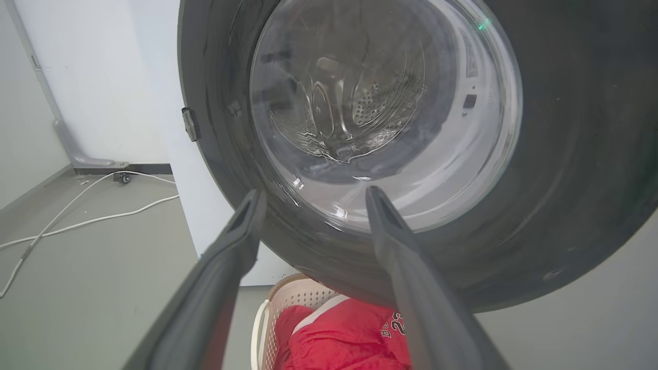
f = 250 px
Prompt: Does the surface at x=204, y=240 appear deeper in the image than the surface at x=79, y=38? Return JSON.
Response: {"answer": false}

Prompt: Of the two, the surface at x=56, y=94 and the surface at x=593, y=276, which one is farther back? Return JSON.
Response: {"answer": "surface at x=56, y=94"}

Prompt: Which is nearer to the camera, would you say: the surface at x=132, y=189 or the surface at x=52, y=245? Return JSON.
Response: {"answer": "surface at x=52, y=245"}

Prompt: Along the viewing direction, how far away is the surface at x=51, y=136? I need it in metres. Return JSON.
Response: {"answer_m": 0.894}

